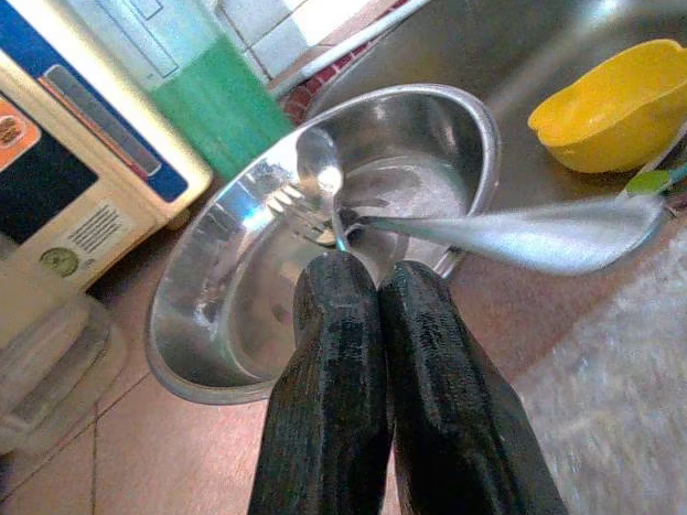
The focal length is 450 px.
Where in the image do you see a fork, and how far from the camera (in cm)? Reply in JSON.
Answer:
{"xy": [302, 211], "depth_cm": 23.1}

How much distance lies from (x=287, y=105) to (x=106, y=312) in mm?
222

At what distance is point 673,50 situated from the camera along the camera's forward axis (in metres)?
0.310

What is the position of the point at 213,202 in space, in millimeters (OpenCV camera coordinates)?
(-71, -30, 241)

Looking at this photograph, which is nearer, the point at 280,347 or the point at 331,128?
the point at 280,347

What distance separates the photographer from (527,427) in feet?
0.201

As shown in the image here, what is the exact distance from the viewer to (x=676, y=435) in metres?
0.087

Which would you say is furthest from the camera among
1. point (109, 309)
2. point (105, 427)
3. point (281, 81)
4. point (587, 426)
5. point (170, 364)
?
point (281, 81)

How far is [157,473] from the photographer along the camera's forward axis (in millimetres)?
175

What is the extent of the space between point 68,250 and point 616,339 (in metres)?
0.280

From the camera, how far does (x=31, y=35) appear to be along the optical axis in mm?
217

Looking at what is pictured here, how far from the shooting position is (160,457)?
0.180m

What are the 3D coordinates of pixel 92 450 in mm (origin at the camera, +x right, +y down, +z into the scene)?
(-118, 91, 206)

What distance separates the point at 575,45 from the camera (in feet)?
1.509

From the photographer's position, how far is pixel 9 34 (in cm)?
21.3

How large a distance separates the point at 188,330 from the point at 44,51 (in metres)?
0.160

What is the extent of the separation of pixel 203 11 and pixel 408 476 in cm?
26.9

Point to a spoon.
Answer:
(519, 238)

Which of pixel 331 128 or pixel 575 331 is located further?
pixel 331 128
